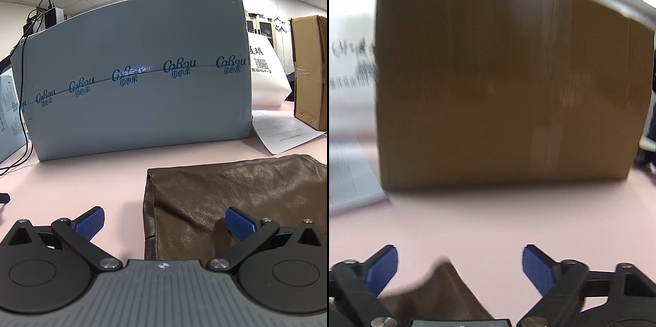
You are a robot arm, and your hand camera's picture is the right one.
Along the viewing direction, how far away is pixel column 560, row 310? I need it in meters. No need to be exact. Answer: ~0.06 m.
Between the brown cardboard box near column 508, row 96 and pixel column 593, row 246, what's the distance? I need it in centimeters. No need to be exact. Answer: ~21 cm.
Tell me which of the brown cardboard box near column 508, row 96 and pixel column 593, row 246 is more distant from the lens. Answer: The brown cardboard box near column 508, row 96.
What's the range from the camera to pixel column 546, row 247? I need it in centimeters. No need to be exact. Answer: ~26 cm.
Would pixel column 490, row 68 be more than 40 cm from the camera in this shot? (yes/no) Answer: No.
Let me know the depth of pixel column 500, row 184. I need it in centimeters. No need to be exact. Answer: ~37 cm.
